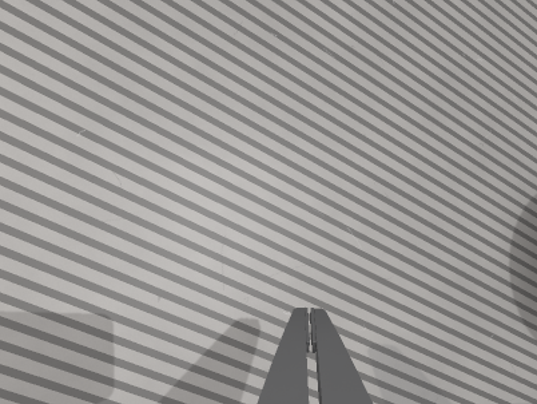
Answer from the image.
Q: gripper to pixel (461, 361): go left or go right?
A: right
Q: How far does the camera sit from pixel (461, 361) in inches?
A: 11.0 inches
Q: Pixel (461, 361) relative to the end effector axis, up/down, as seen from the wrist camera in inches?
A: 3.6 inches down
